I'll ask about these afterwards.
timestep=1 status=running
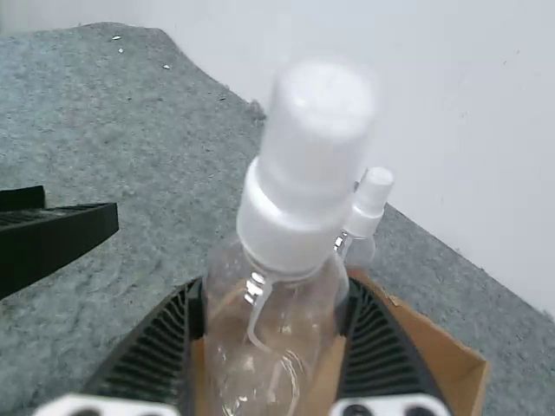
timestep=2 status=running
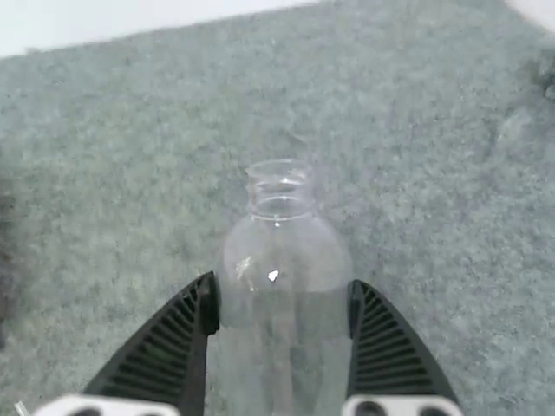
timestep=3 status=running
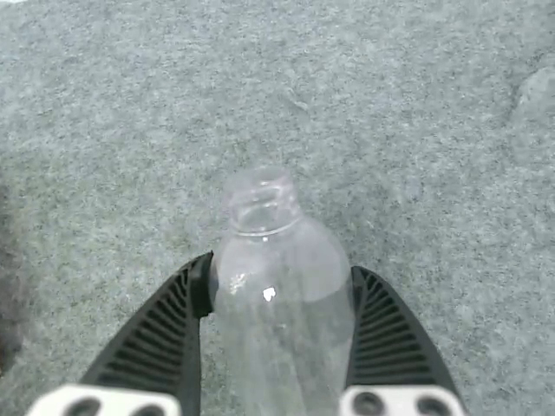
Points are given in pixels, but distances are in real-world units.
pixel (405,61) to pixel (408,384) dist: 25 centimeters
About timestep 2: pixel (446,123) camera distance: 28 centimeters
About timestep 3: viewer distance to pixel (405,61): 28 centimeters
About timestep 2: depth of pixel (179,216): 24 centimeters
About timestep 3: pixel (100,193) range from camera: 25 centimeters
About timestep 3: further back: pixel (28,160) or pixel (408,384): Pixel (28,160)
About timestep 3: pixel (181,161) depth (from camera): 25 centimeters
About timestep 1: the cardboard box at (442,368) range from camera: 29 centimeters
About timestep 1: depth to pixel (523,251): 40 centimeters
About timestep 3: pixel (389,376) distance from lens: 8 centimeters
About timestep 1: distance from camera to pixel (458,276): 41 centimeters
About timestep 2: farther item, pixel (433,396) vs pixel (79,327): Pixel (79,327)
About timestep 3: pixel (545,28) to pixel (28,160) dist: 38 centimeters
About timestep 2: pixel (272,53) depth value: 33 centimeters
